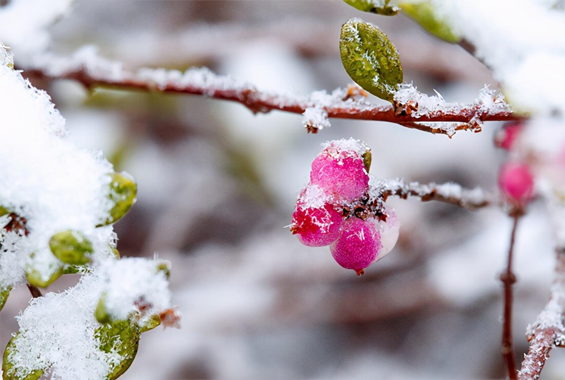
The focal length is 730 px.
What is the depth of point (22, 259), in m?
0.105
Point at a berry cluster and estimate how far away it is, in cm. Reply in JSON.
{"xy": [335, 204], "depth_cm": 11.4}
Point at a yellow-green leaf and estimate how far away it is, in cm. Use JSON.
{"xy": [370, 58], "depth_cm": 10.7}
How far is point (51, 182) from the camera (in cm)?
10.6
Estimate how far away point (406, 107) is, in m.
0.107
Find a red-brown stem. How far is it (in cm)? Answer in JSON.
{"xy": [293, 106], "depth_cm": 13.1}
